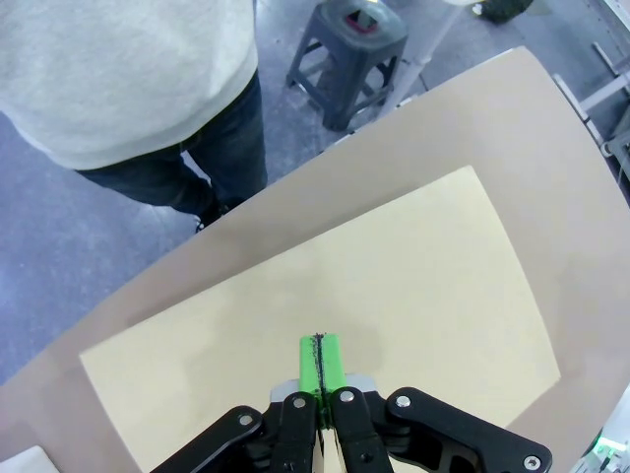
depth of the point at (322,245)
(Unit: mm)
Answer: 239 millimetres.
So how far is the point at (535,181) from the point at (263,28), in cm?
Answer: Best guess: 145.3 centimetres.
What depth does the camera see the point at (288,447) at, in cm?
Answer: Roughly 8.2 centimetres.
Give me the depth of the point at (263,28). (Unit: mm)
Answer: Around 1429 millimetres.
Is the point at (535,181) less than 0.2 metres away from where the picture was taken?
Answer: no
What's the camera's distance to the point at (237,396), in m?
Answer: Close to 0.214 metres.
